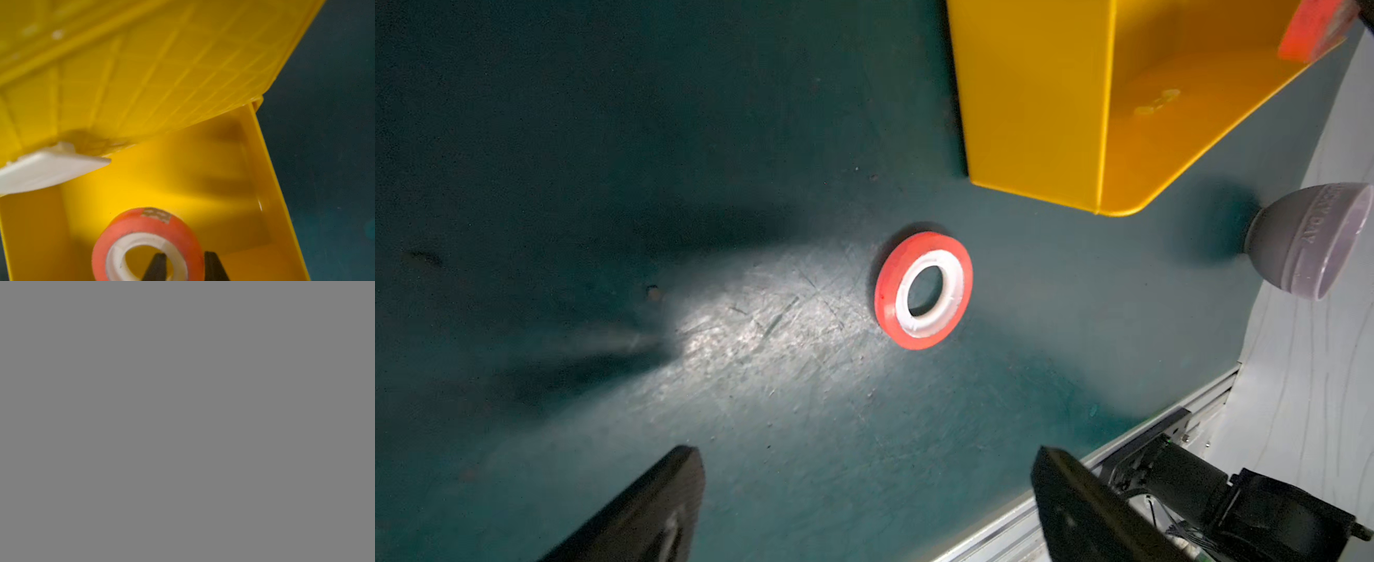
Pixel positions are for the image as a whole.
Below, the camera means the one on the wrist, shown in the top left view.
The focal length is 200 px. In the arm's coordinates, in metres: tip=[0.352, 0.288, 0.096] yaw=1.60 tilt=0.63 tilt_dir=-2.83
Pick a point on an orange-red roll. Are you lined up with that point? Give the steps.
Orange-red roll: at (145, 227)
Going straight down, the gripper lands at: (180, 267)
Gap right in the picture ≈ -0.012 m
Gap up in the picture ≈ 0.020 m
Picture right, in the arm's axes = (cos(yaw), sin(yaw)) = (cos(1.60), sin(1.60)) = (-0.029, 1.000)
Picture up, in the arm's axes = (-sin(yaw), cos(yaw)) = (-1.000, -0.029)
Move = gap right * picture right + gap up * picture up = -0.012 * (-0.029, 1.000) + 0.020 * (-1.000, -0.029) = (-0.020, -0.013) m
Goal = tip + move = (0.352, 0.288) + (-0.020, -0.013) = (0.332, 0.275) m
Distance to move = sqrt((-0.020)^2 + (-0.013)^2) = 0.024 m
Lined up (within 0.02 m)? 0.024 >= 0.02, so no
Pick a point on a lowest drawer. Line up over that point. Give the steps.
Lowest drawer: at (33, 257)
Going straight down, the gripper lands at: (180, 267)
Gap right in the picture ≈ -0.119 m
Gap up in the picture ≈ -0.015 m, ignoring height (the point only appears above the landing spot because of the viewpoint)
Picture right, in the arm's axes = (cos(yaw), sin(yaw)) = (cos(1.60), sin(1.60)) = (-0.029, 1.000)
Picture up, in the arm's axes = (-sin(yaw), cos(yaw)) = (-1.000, -0.029)
Move = gap right * picture right + gap up * picture up = -0.119 * (-0.029, 1.000) + (-0.015) * (-1.000, -0.029) = (0.018, -0.119) m
Goal = tip + move = (0.352, 0.288) + (0.018, -0.119) = (0.370, 0.169) m
Distance to move = sqrt(0.018^2 + (-0.119)^2) = 0.120 m
Already lined up (within 0.02 m)? 0.120 >= 0.02, so no
